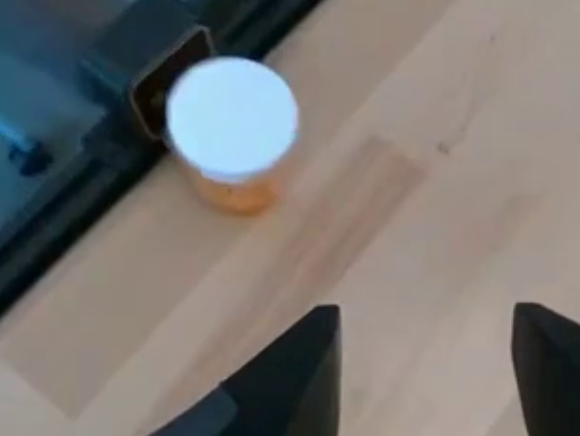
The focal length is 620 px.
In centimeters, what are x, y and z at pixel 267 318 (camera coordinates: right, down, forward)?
(-0.9, 4.4, 27.7)

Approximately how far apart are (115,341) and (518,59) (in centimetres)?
24.0

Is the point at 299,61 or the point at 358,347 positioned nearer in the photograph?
the point at 358,347

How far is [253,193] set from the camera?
26.4 cm

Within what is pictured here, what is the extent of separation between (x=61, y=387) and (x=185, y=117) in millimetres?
127

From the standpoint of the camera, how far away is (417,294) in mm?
281

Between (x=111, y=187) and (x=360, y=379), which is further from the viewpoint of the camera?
(x=111, y=187)

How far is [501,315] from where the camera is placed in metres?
0.28

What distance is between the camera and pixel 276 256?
285mm

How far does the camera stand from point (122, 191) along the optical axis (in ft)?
0.97

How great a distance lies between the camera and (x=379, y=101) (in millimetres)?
307

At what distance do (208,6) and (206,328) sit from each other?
0.14 meters

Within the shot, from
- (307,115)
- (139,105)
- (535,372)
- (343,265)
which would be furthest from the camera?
(307,115)

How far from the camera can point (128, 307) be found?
10.98 inches

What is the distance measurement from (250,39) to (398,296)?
0.478ft

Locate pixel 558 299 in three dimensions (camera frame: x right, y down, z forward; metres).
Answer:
(0.128, 0.039, 0.280)

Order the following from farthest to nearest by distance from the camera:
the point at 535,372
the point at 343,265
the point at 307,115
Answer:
the point at 307,115 > the point at 343,265 > the point at 535,372

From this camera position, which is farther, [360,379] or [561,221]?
[561,221]

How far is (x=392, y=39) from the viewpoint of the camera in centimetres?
31.7

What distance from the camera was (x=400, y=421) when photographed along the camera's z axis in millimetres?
265

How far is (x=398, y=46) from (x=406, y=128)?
0.150 ft

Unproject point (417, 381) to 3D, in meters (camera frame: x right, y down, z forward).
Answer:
(0.057, 0.073, 0.270)
